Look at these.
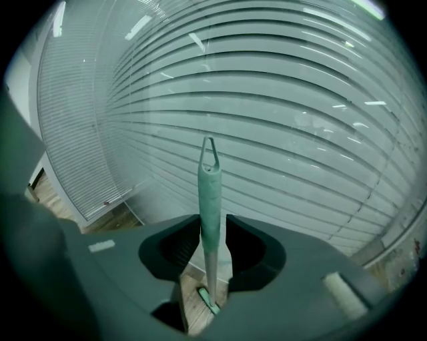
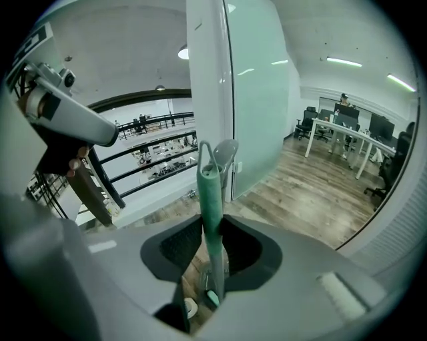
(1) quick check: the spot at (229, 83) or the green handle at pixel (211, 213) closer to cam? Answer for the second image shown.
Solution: green handle at pixel (211, 213)
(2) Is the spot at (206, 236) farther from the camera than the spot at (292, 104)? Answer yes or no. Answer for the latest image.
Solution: No.
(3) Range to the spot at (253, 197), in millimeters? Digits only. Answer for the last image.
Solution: 944
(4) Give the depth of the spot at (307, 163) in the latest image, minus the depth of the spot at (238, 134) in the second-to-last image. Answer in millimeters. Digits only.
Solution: 1345
